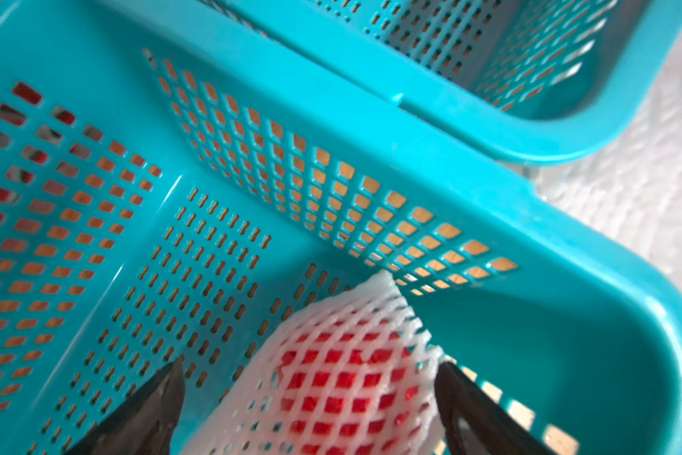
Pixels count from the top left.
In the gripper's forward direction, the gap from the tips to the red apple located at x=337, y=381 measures 10 mm.
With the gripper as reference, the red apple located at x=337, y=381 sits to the right.
